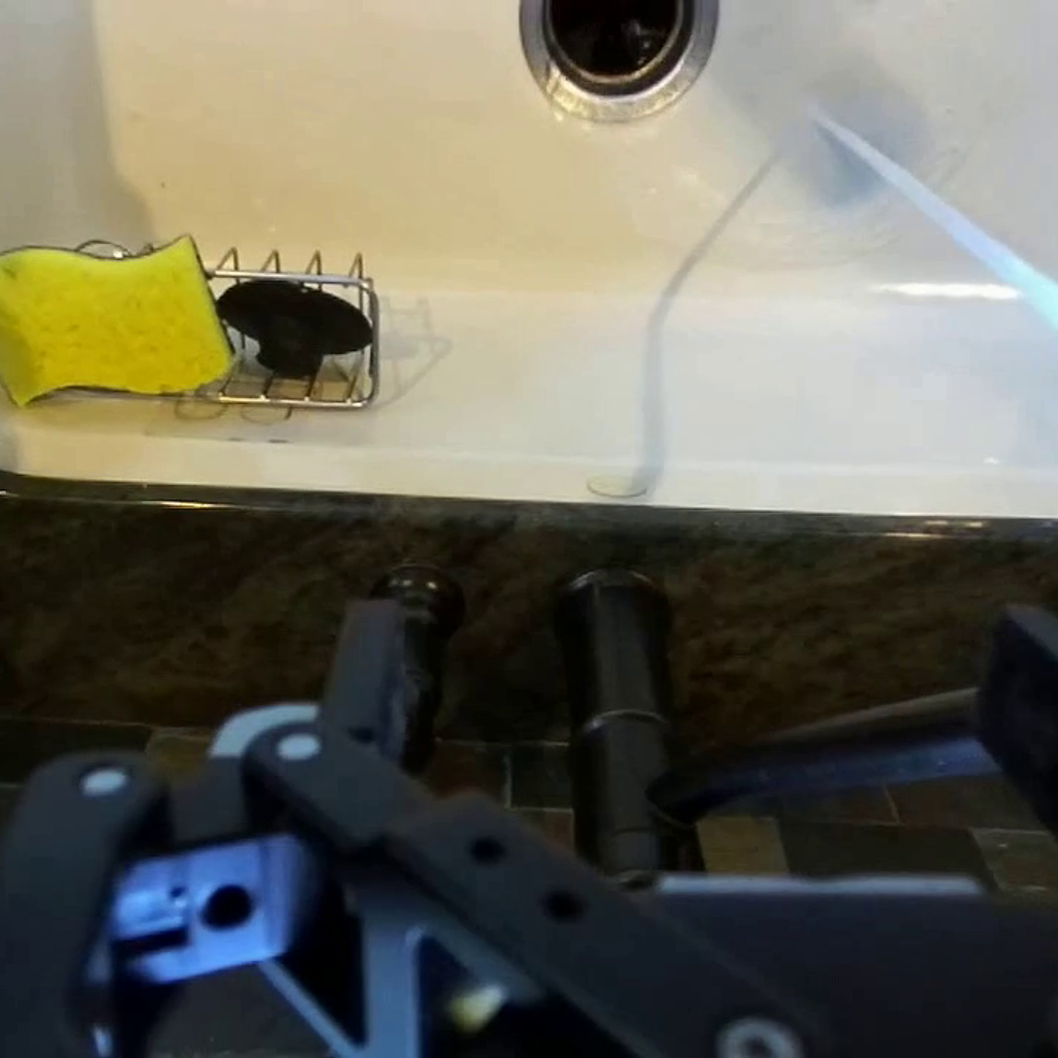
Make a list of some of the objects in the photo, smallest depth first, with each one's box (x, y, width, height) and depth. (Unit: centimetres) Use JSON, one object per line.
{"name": "black sink stopper", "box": [216, 279, 156, 99], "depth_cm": 57.2}
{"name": "metal dish rack", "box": [78, 241, 303, 169], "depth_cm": 59.5}

